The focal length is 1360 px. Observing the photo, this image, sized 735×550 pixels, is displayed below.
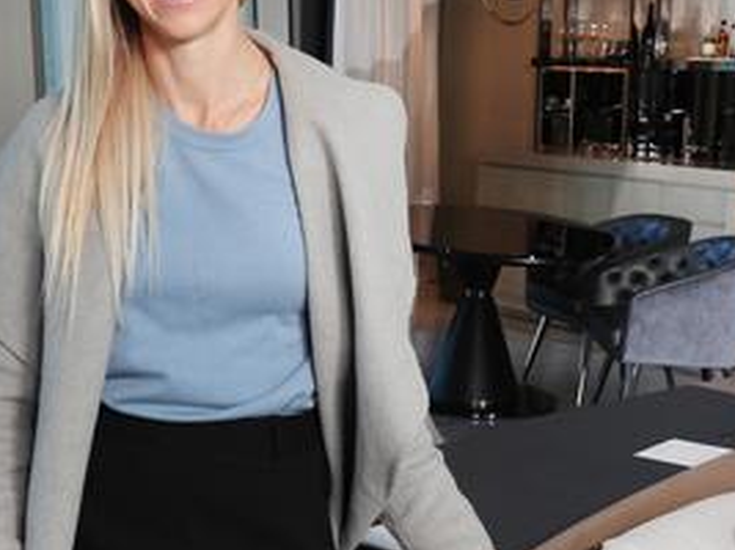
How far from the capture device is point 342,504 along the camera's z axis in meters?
1.47

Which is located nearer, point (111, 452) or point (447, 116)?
point (111, 452)

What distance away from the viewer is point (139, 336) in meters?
1.31

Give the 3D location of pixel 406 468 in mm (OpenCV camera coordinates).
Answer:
(40, 207, 1446)

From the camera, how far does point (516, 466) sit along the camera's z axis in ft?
6.71

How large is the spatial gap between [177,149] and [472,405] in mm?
4312

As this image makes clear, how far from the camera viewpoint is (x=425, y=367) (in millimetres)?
6184

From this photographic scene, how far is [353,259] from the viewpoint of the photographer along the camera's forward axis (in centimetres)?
136

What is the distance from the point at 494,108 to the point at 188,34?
7522mm

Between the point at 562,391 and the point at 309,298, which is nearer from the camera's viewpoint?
the point at 309,298

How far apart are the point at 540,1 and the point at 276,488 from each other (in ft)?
23.6

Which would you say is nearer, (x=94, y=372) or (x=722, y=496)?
(x=94, y=372)

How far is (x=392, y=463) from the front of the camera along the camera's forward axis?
1.42m

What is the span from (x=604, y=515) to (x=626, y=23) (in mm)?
6684

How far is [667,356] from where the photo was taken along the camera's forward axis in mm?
5158

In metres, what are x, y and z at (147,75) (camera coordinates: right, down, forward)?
(-0.22, -0.20, 1.36)

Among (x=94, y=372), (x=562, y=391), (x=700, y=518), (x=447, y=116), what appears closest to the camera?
(x=94, y=372)

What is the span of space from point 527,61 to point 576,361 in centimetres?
249

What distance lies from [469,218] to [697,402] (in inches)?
143

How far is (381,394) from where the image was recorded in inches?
54.7

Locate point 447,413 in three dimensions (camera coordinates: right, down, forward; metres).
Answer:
(0.32, 0.57, 5.58)

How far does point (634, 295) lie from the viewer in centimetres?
512

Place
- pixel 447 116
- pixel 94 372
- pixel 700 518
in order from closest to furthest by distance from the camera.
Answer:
pixel 94 372 → pixel 700 518 → pixel 447 116
